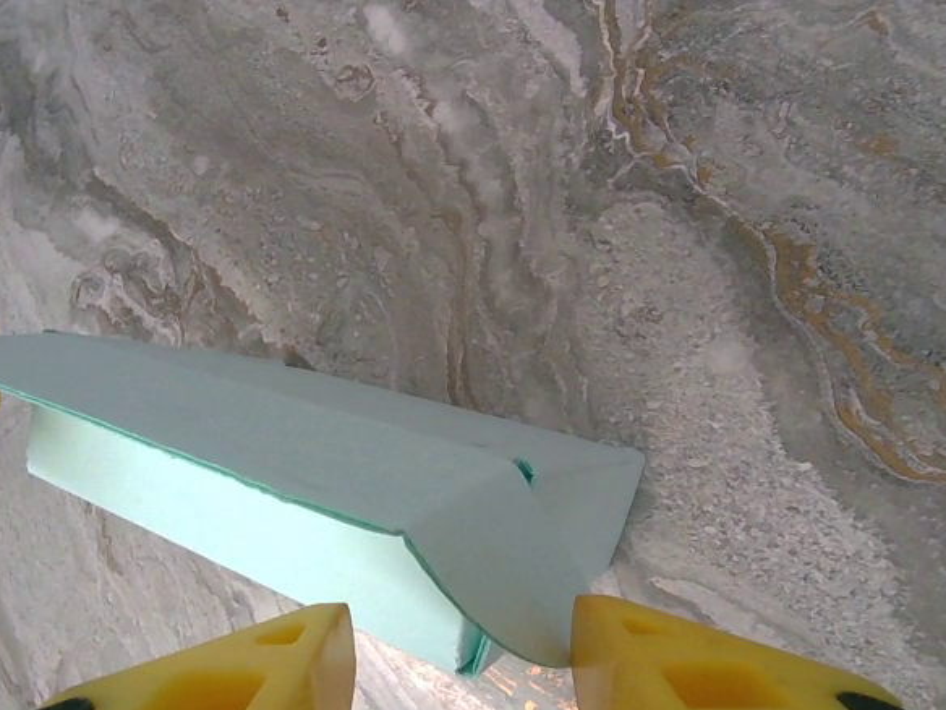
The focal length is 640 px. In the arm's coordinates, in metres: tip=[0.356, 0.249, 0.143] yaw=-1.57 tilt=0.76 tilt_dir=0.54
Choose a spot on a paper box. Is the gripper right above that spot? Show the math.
Paper box: pixel (459, 526)
Where the gripper would land: (485, 620)
Gap right in the image: about 0.000 m
Gap up in the image: about 0.015 m
Image right, in the arm's axes = (cos(yaw), sin(yaw)) = (cos(-1.57), sin(-1.57)) = (0.001, -1.000)
Image up, in the arm's axes = (-sin(yaw), cos(yaw)) = (1.000, 0.001)
Move = gap right * image right + gap up * image up = 0.000 * (0.001, -1.000) + 0.015 * (1.000, 0.001) = (0.015, 0.000) m
Target = tip + move = (0.356, 0.249) + (0.015, 0.000) = (0.371, 0.249) m
Distance to move = sqrt(0.015^2 + 0.000^2) = 0.015 m
Lined up (within 0.02 m)? 0.015 < 0.02, so yes
